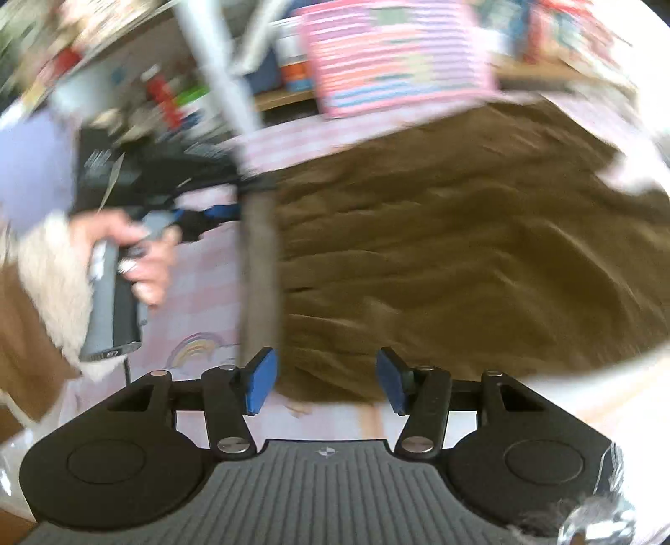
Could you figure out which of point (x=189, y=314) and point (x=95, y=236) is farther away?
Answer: point (x=189, y=314)
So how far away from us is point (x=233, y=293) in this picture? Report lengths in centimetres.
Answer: 28.1
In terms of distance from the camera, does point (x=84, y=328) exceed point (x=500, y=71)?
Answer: No
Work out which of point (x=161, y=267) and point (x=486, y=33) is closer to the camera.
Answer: point (x=161, y=267)
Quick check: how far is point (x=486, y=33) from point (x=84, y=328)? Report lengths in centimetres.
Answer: 70.2
